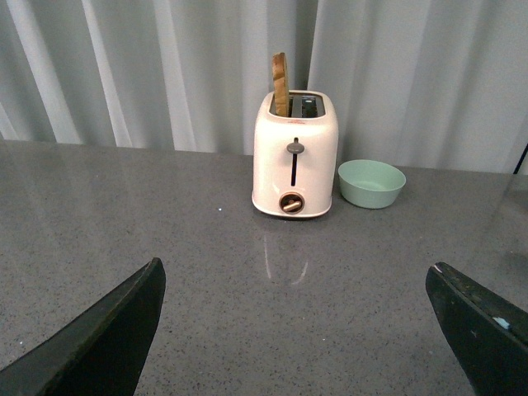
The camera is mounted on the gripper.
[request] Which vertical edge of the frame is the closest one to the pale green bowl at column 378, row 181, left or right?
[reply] right
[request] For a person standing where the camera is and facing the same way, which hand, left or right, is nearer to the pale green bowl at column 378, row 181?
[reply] right
